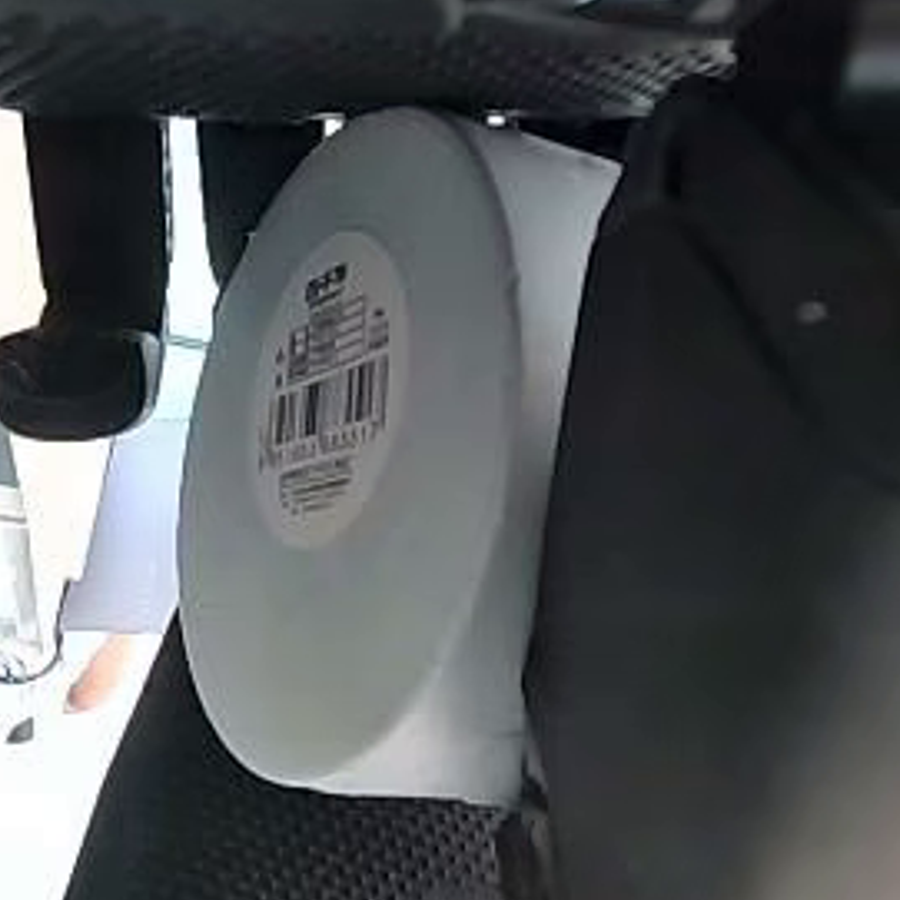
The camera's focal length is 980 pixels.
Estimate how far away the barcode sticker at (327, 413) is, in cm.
9.0
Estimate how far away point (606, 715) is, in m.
0.061
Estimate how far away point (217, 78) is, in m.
0.086
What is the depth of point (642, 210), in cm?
6.0
